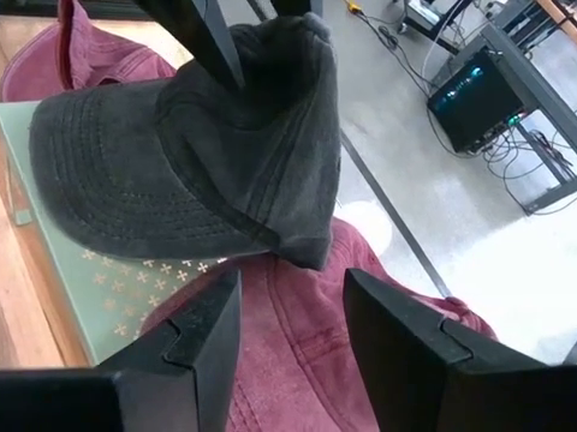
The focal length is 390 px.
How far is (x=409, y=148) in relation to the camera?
239.3cm

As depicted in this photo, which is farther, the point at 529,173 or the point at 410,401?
the point at 529,173

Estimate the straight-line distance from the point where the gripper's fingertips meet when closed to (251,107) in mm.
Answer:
119

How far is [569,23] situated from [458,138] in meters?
0.796

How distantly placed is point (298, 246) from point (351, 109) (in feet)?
7.225

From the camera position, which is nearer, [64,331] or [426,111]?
[64,331]

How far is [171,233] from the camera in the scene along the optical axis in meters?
0.226

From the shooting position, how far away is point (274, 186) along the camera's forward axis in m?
0.199

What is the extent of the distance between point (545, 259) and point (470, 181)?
654 mm

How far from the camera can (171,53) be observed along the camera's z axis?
56.3cm

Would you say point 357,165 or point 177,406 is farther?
point 357,165

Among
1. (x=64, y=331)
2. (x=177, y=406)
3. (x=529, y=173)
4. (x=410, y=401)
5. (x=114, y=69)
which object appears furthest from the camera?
(x=529, y=173)

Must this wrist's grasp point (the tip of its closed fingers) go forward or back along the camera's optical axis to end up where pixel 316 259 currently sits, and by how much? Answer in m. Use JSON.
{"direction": "forward", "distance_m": 0.114}

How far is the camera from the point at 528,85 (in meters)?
2.350

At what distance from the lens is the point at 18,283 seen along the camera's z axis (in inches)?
12.99

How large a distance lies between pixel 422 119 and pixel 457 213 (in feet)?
2.353

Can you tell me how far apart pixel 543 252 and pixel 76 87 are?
283.0 cm

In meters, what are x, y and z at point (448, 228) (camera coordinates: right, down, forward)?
(0.868, 0.069, 2.185)

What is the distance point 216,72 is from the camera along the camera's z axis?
19.2 cm

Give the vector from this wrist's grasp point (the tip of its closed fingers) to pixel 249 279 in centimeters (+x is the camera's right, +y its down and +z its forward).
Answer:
(-2.6, 1.9, 12.1)

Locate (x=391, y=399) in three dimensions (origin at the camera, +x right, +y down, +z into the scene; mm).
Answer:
(20, 37, 79)

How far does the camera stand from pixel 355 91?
95.03 inches

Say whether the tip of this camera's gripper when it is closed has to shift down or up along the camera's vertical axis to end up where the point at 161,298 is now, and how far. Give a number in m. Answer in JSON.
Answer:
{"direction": "down", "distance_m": 0.033}

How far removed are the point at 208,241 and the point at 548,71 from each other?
9.879 feet

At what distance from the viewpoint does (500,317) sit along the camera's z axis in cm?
202.9

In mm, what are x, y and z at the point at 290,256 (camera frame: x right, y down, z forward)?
(1, 23, 222)

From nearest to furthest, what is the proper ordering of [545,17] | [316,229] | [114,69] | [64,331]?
1. [316,229]
2. [64,331]
3. [114,69]
4. [545,17]
